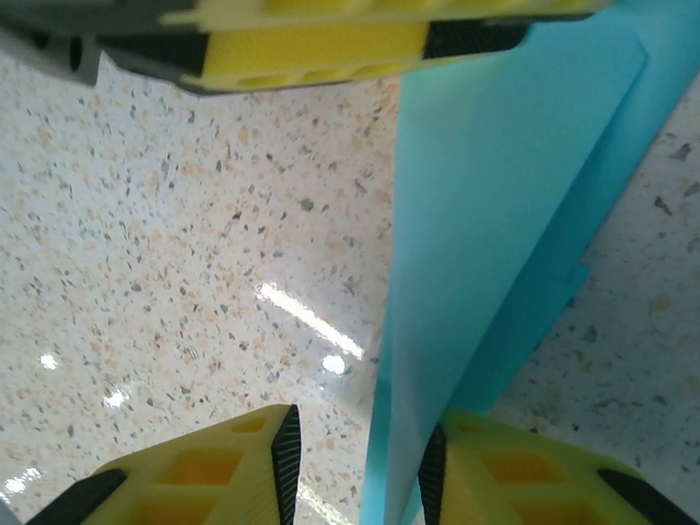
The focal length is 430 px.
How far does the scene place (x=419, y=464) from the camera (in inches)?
3.48

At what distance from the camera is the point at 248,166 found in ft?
0.390

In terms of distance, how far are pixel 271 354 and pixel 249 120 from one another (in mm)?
66

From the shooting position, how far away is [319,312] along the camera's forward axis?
11.5 centimetres

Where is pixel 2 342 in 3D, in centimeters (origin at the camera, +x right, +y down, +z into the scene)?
(-14.7, 3.2, 17.9)

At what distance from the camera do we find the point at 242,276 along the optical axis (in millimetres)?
124

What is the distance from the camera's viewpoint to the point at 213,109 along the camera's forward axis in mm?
122

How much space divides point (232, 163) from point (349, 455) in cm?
8.8

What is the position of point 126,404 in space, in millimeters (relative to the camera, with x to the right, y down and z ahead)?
(-80, 49, 152)

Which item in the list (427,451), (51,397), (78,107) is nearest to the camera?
(427,451)

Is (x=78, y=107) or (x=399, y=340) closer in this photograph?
(x=399, y=340)

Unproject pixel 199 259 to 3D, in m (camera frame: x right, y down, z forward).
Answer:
(-0.046, -0.002, 0.130)

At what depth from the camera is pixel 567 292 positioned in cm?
9.0

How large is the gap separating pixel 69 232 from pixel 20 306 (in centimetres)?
4.6

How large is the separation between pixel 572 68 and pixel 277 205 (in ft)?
0.246

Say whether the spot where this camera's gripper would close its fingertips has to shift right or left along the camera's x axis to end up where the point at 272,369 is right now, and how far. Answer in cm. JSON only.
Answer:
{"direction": "left", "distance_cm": 2.4}

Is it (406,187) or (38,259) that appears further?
(38,259)

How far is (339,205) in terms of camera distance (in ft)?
0.359

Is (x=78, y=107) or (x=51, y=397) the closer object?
(x=78, y=107)

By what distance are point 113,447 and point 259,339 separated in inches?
3.30

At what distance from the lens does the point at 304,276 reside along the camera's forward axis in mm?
116

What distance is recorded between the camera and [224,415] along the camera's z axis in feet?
0.437

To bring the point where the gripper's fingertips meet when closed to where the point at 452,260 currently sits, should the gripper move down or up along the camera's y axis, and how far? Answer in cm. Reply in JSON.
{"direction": "up", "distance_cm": 3.6}

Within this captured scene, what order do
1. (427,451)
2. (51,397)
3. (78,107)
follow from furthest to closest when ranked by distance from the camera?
(51,397), (78,107), (427,451)

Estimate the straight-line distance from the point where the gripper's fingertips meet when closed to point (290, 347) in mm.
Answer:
35

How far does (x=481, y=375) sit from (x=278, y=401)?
5.9 cm

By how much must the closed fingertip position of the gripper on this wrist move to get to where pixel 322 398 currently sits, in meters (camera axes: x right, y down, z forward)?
(-0.010, 0.002, 0.025)
